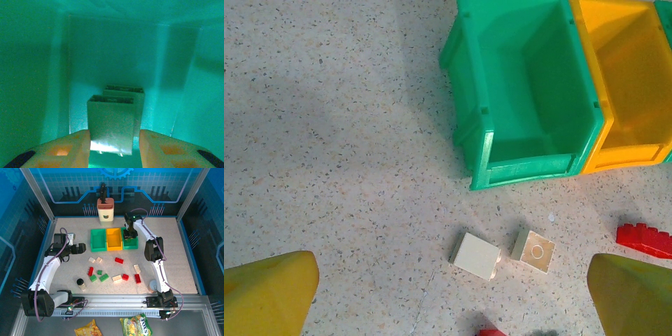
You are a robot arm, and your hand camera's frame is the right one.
> How far from the camera would you say the red brick at (x=644, y=240) is in centimeters?
28.6
> How far apart sideways are the gripper tips and the red brick at (x=644, y=240), and in what direction in centimeters? Count right as positive.
20.5
